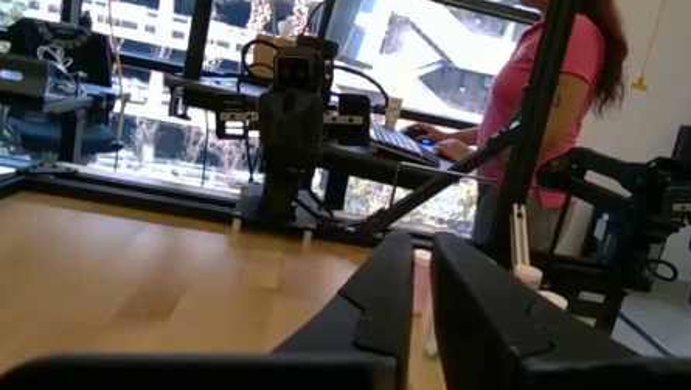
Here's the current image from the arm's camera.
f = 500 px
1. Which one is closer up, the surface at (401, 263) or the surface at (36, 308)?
the surface at (401, 263)
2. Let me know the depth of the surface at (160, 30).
2.85 meters
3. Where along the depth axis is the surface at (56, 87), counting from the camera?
1.83 meters
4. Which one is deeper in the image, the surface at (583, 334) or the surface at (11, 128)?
the surface at (11, 128)
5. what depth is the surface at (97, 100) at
2.08 meters
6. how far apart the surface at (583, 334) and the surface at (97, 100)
2.30 meters
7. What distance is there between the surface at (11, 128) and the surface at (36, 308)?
2.19 meters
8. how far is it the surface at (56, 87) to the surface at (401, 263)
2.06 meters
